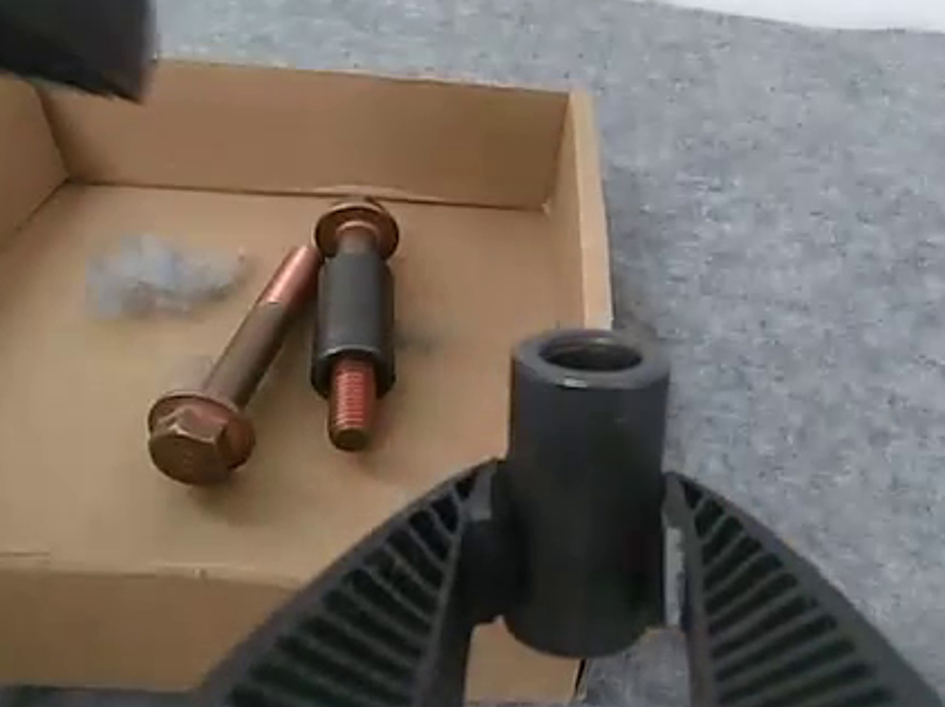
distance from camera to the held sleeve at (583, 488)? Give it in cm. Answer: 11.5
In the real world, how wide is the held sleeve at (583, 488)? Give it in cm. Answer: 1.8
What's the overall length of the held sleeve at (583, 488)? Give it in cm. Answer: 3.9
